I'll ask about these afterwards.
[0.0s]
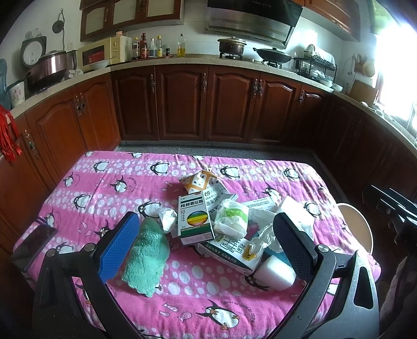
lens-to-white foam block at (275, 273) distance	18.7 centimeters
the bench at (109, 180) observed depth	37.3 centimeters
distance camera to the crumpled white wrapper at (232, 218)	25.2 centimeters
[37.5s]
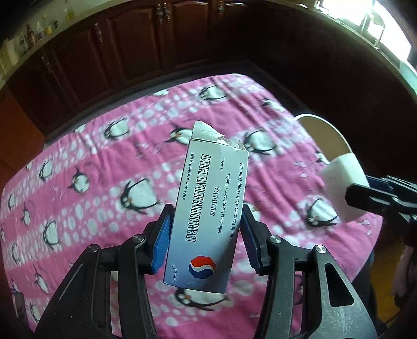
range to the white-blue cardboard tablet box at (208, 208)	10.5 centimeters
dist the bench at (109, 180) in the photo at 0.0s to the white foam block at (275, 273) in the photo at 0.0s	42.6 centimeters
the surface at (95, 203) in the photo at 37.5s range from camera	19.0 centimeters
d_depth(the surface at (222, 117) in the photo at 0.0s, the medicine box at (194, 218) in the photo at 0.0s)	103.3 centimeters
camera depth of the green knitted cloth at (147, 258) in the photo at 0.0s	20.5 centimeters
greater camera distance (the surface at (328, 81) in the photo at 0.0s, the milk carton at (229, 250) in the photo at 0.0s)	the surface at (328, 81) in the photo at 0.0s
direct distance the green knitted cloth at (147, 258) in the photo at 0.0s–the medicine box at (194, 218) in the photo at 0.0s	9.9 centimeters
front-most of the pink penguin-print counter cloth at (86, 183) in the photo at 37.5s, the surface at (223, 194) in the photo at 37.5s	the surface at (223, 194) in the photo at 37.5s
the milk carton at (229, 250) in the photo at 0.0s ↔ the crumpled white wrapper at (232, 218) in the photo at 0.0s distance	5.2 centimeters
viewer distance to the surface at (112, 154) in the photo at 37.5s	22.6 centimeters
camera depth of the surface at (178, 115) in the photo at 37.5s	26.1 centimeters
